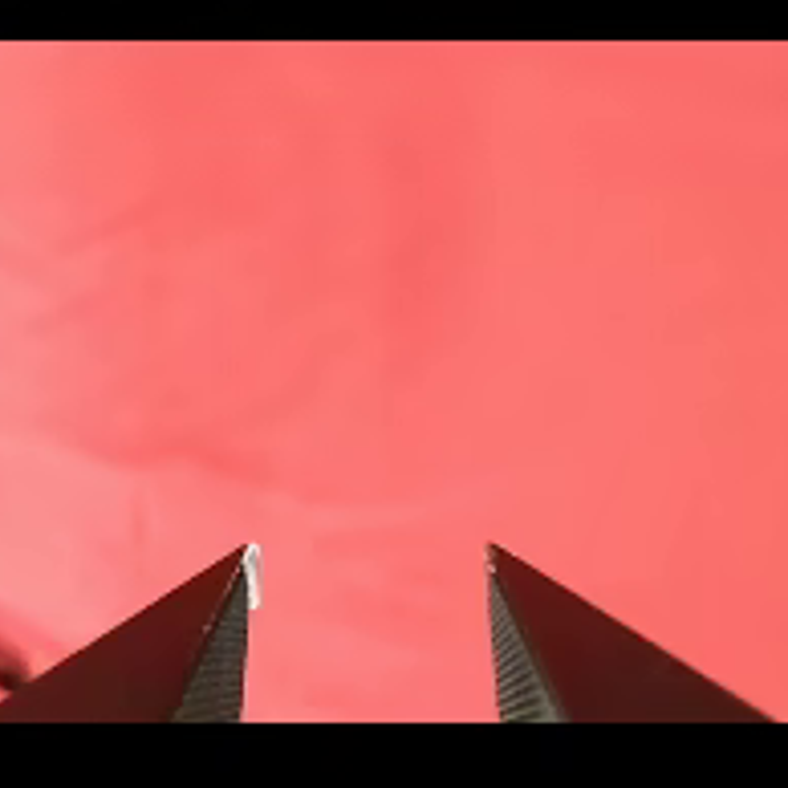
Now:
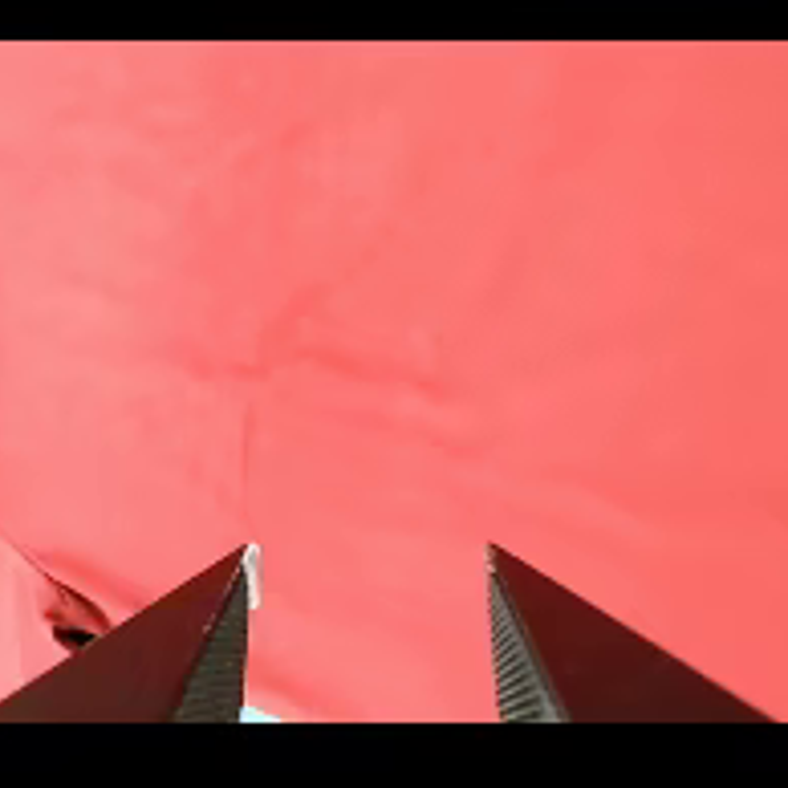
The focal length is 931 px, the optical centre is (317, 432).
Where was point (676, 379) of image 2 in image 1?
[538, 512]
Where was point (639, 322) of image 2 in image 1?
[506, 460]
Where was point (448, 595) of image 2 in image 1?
[342, 674]
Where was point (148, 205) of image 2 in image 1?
[42, 295]
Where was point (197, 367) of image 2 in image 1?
[99, 451]
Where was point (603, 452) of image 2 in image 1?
[475, 568]
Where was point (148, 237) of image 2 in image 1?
[44, 325]
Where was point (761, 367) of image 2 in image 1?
[611, 510]
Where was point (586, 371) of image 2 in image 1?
[460, 497]
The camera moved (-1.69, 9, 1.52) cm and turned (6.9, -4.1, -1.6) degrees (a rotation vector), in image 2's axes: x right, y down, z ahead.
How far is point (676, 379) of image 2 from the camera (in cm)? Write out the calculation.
Match in image 1: (538, 512)
Lens distortion: small
Corrected for the turn = (538, 512) rotated by (-6.9, 4.1, 1.6) degrees = (611, 637)
Shift in y = 637 − 379 = 258 px
Pixels from centre = 637 − 432 = 205 px
Depth = (focal length × move down − pixels from centre × move ahead) ÷ shift = (931 × 9 − 205 × 1.52) ÷ 258 = (8379 − 311.6) ÷ 258 = 8067.4 ÷ 258 = 31.3 cm
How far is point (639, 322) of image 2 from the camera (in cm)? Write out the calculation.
Match in image 1: (506, 460)
Lens distortion: small
Corrected for the turn = (506, 460) rotated by (-6.9, 4.1, 1.6) degrees = (577, 581)
Shift in y = 581 − 322 = 259 px
Pixels from centre = 581 − 432 = 149 px
Depth = (focal length × move down − pixels from centre × move ahead) ÷ shift = (931 × 9 − 149 × 1.52) ÷ 259 = (8379 − 226.48) ÷ 259 = 8152.52 ÷ 259 = 31.5 cm
